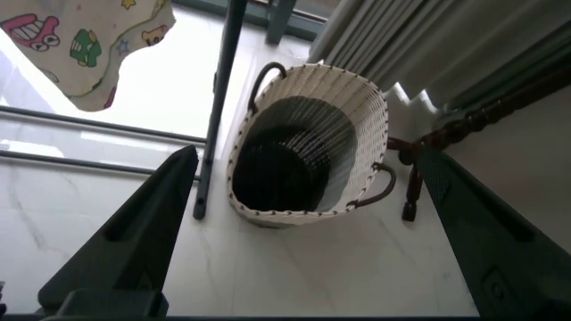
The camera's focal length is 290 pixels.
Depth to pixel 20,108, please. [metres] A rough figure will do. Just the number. 0.85
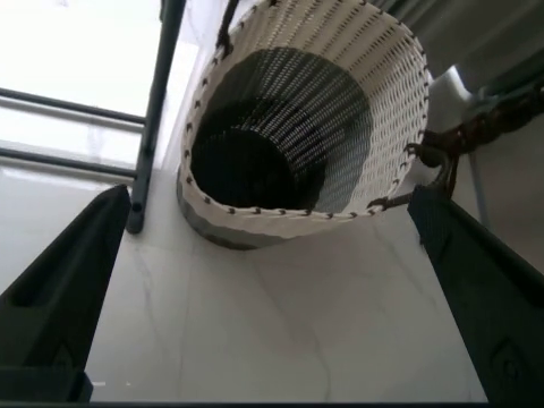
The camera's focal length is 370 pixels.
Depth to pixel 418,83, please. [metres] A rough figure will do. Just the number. 0.65
